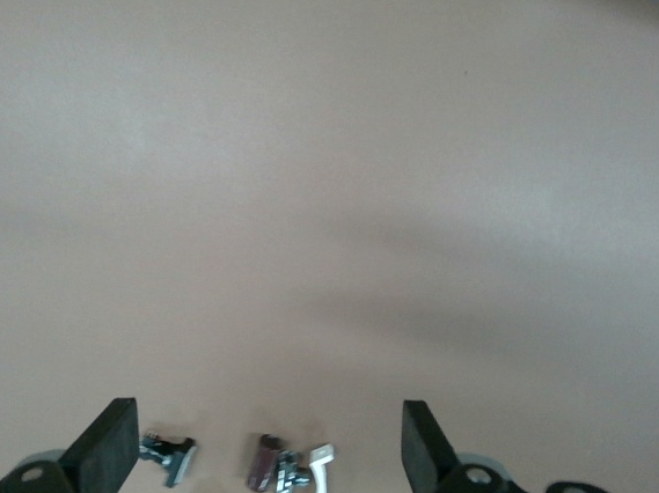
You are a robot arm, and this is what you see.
**Question:** How far from the tips of my gripper is the dark brown clip at (261, 464)?
**Answer:** 41.4cm

**Question:** Are the gripper fingertips closer than 20cm to the black clip at (169, 454)? Return a boolean.
**Answer:** false

